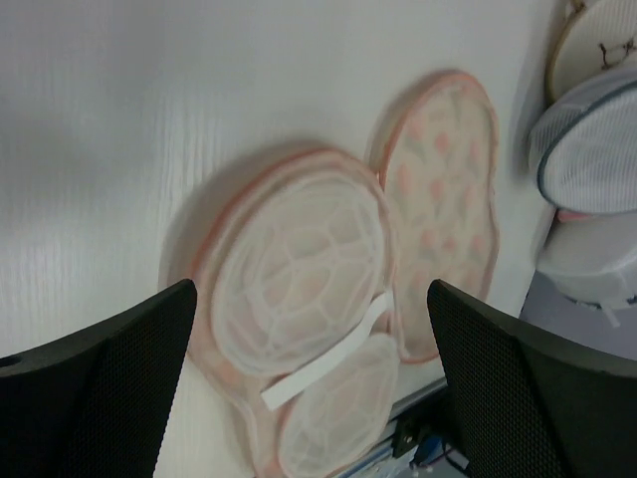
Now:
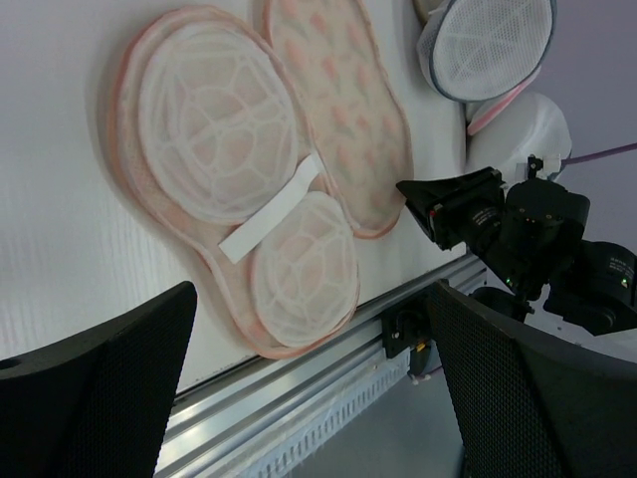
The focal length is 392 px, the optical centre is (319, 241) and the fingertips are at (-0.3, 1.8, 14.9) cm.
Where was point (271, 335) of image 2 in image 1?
[284, 474]
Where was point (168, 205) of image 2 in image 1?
[220, 363]
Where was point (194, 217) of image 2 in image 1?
[244, 373]
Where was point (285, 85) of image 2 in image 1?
[383, 228]
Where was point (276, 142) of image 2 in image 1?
[353, 282]
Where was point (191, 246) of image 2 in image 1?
[232, 404]
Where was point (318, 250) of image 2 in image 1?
[358, 378]
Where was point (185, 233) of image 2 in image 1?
[230, 389]
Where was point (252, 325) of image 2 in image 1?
[269, 464]
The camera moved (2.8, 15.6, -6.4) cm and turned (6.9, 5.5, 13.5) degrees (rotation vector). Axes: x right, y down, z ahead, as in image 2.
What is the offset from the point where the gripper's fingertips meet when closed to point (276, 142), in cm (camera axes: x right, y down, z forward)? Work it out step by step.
Same point in image 1: (353, 282)
Lens distortion: small
Corrected for the turn = (353, 282) rotated by (-6.9, -5.5, -13.5) degrees = (330, 325)
Disparity in y = 325 − 142 = 183 px
Pixels from centre = 325 − 241 = 84 px
Depth = (focal length × move down − pixels from centre × move ahead) ÷ disparity = (392 × 15.6 − 84 × (-6.4)) ÷ 183 = (6115.2 − (-537.6)) ÷ 183 = 6652.8 ÷ 183 = 36.4 cm
Right of the camera = (x − centre x) × depth ÷ focal length = (276 − 319) × 36.4 ÷ 392 = -4.0 cm
Down from the camera = (y − centre y) × depth ÷ focal length = (142 − 241) × 36.4 ÷ 392 = -9.2 cm
Offset = (right, down, depth) − fingertips = (-4.0, -9.2, 36.4) − (-0.3, 1.8, 14.9) = (-3.7, -11.0, 21.5) cm
Would the fingertips close on that exact spot? no
